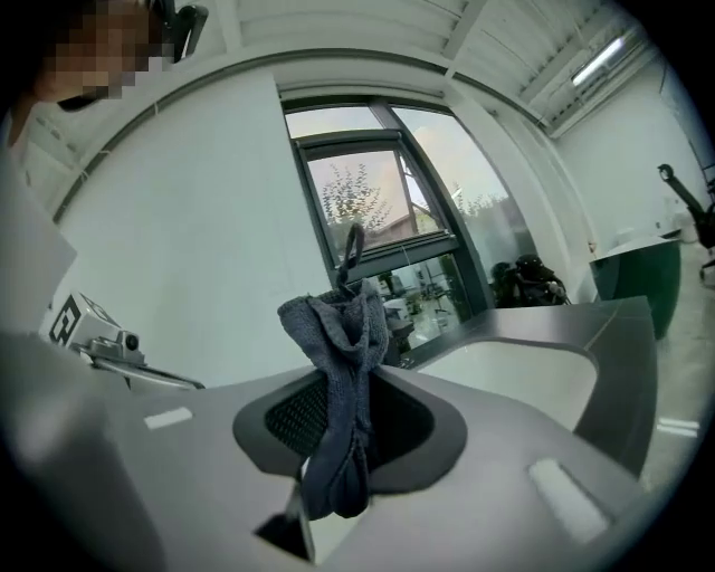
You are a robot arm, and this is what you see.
### Need depth of the cloth @ column 334, row 334 from the camera. Measure in inches.
3.3

### Does pixel column 334, row 145 fall at a range of less than 61 inches from the camera? Answer yes or no.
Yes.

### Give the depth of pixel column 311, row 336 relative to the camera. Measure in inches.
3.4

### How far from the cloth @ column 334, row 334 is pixel column 394, row 155? Measure in inches.
52.8

### What's the depth to pixel column 394, row 155? Measure in inches.
39.9

### How far is pixel column 334, row 145 from pixel column 366, row 130? Measure in inches.
10.5

### Which one is closer to the lens, pixel column 366, row 130 or pixel column 215, row 192, in this image?
pixel column 215, row 192

